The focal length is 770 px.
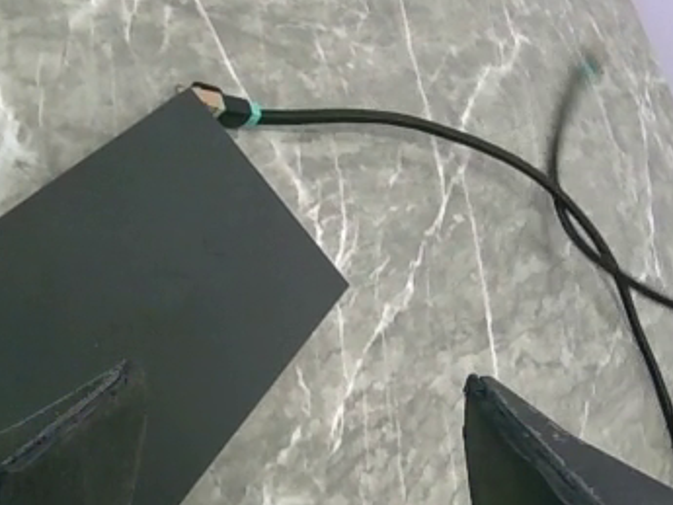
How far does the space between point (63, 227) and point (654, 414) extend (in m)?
0.402

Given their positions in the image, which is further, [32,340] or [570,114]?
[570,114]

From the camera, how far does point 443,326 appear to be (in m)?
0.379

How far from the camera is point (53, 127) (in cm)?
27.5

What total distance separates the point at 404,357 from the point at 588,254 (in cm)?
19.9

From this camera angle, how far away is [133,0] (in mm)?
321

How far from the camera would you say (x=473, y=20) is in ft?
1.672

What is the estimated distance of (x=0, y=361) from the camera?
0.208m

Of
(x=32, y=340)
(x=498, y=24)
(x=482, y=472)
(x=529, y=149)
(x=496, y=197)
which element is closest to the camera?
(x=482, y=472)

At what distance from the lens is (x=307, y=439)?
29.9 centimetres

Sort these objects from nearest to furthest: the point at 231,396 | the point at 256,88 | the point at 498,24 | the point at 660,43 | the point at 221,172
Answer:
the point at 231,396 → the point at 221,172 → the point at 256,88 → the point at 498,24 → the point at 660,43

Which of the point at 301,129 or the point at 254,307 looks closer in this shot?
the point at 254,307

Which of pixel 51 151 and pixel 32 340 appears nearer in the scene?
pixel 32 340

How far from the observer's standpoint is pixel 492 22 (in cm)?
52.5

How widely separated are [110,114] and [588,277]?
325mm

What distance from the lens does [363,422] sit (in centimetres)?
32.2

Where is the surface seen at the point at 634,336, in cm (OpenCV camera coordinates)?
(19.9, 5.6, 50.6)

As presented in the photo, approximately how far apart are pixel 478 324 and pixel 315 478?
0.142 metres

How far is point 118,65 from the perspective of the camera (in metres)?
0.304

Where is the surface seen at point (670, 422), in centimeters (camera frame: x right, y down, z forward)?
(21.9, 11.2, 49.5)

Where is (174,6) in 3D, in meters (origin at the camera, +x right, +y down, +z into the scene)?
(-0.070, -0.106, 0.335)

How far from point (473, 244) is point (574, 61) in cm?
25.0

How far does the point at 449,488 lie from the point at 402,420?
0.039 metres
